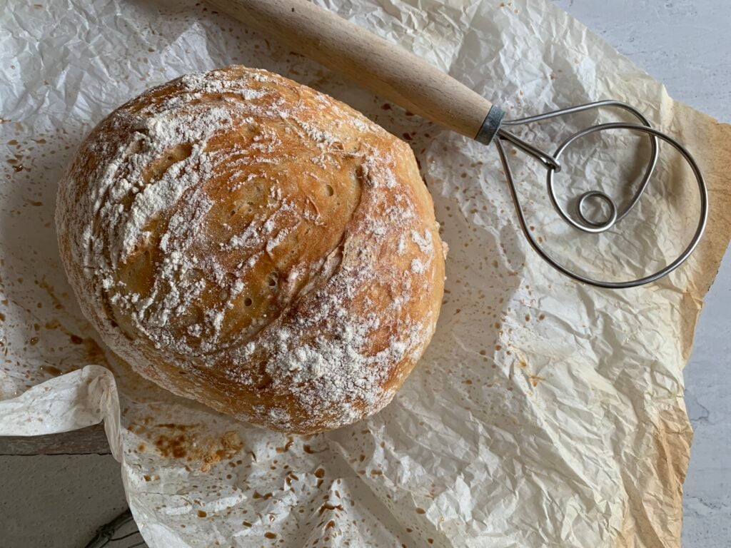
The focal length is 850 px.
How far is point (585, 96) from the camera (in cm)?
46.0
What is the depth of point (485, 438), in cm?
44.1
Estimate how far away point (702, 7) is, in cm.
49.3
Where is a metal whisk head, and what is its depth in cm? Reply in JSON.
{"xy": [596, 195], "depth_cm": 45.9}
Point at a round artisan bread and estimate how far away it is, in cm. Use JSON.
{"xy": [255, 247], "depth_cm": 37.4}
